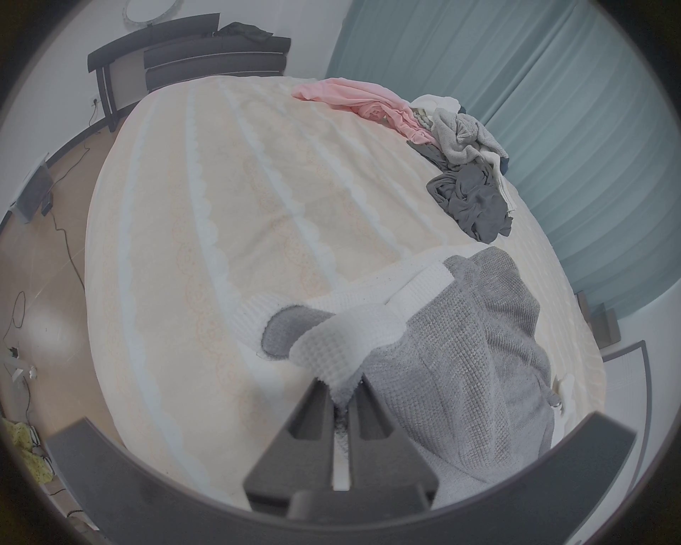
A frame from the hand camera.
**depth from camera for the point at (x=295, y=283)
In cm, please. Number only.**
13.2

**The point at (x=368, y=216) and the point at (x=313, y=285): which of them is farther from the lens?**
point at (x=368, y=216)

**I'd like the distance from the camera to the point at (x=446, y=220). In cm, please. Number only.**
23.9

**Is the separation between the point at (x=280, y=393) and the camera under 4 cm? (Y/N)**
N

